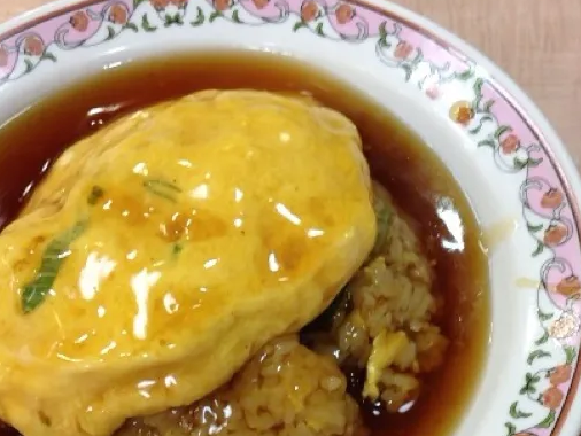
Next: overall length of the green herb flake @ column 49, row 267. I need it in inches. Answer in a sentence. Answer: Measured along its longest side, the green herb flake @ column 49, row 267 is about 1.3 inches.
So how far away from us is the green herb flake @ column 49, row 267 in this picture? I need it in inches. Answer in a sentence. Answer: By my estimate, the green herb flake @ column 49, row 267 is 14.3 inches from the camera.
